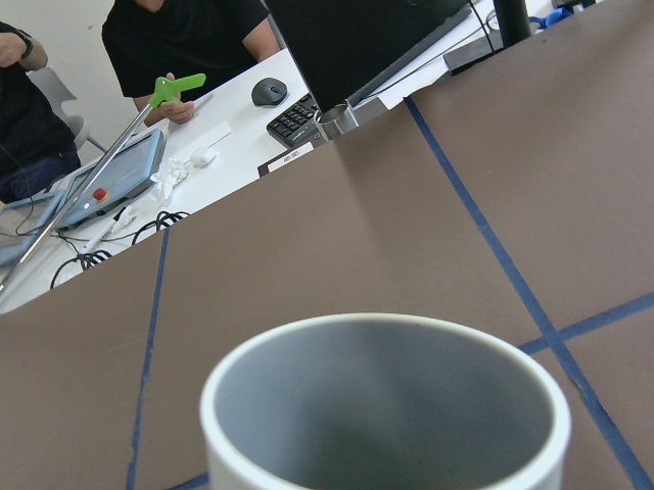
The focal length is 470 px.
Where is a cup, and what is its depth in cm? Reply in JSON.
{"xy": [355, 400], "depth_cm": 15.0}
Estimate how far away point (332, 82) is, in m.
0.637
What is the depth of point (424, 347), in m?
0.144
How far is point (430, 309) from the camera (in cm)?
41.8
